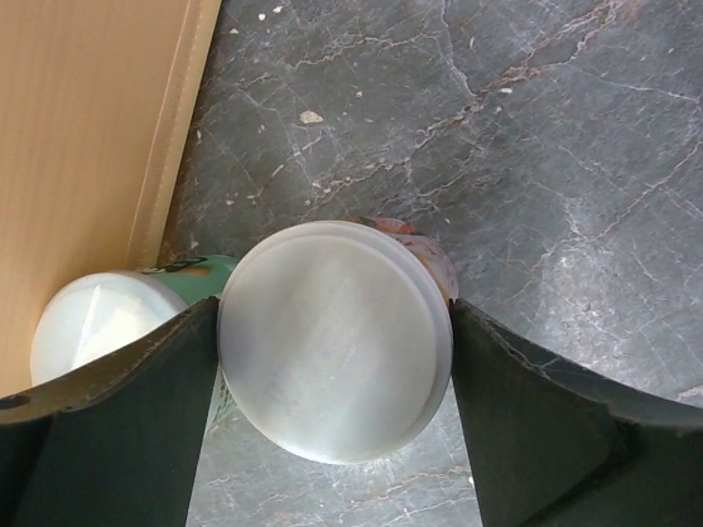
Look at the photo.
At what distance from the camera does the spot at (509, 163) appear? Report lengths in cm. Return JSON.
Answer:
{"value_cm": 18.1}
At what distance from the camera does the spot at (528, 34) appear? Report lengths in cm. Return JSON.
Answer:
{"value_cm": 17.4}
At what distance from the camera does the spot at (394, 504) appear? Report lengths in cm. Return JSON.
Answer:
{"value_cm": 21.0}
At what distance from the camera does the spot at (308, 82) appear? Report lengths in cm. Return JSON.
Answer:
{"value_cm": 19.7}
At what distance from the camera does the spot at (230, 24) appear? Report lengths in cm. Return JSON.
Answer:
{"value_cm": 20.3}
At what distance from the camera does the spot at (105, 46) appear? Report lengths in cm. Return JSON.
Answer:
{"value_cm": 14.6}
